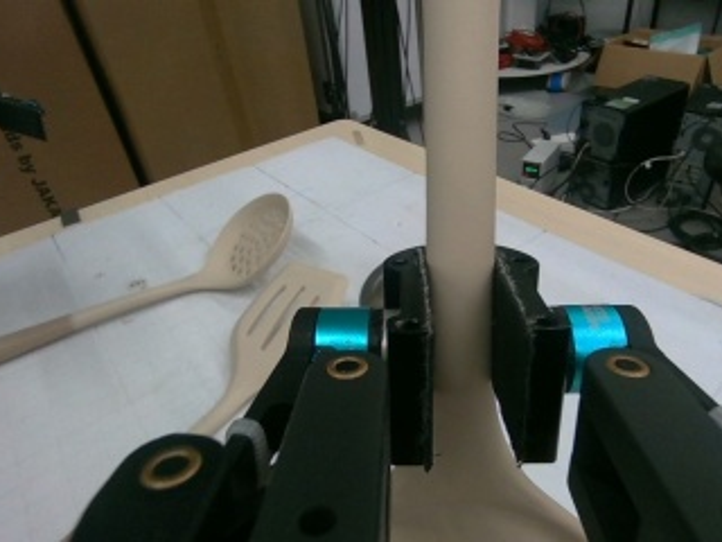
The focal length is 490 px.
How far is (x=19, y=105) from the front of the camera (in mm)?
381

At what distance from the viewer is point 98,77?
1.791m

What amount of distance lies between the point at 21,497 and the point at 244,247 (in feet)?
0.826

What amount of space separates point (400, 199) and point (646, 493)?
0.527 meters

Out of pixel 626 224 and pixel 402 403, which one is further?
pixel 626 224

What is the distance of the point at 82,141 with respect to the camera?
5.889 ft

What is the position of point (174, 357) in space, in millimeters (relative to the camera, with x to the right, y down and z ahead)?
(-145, 68, 401)

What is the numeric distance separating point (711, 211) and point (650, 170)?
23.4 cm

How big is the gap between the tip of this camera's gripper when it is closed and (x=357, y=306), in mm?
315

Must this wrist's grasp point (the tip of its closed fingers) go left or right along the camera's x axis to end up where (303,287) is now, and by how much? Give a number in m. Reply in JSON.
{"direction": "left", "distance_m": 0.063}

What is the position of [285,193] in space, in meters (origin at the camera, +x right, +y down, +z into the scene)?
(-0.091, -0.096, 0.612)

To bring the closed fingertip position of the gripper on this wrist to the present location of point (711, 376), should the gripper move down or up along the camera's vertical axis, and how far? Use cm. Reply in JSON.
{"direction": "down", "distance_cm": 6.5}

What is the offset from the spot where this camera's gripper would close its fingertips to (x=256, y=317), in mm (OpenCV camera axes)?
(-98, 29, 272)

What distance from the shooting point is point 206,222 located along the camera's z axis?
1.891 feet

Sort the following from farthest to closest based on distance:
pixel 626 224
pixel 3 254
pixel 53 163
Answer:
1. pixel 53 163
2. pixel 626 224
3. pixel 3 254

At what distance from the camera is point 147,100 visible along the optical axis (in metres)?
1.776

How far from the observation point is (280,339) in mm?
363

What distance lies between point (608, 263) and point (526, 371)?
0.400m

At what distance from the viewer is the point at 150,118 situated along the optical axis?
5.918 ft

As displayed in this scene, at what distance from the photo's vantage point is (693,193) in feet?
5.028

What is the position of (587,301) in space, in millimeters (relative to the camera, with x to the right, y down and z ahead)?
(185, 25, 385)

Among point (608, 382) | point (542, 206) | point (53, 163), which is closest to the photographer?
point (608, 382)

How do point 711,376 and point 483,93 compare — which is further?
point 711,376

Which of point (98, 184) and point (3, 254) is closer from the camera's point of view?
point (3, 254)

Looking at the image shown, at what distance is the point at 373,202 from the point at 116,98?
1572 millimetres

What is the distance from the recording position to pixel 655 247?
0.457 m

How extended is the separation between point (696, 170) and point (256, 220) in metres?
1.581
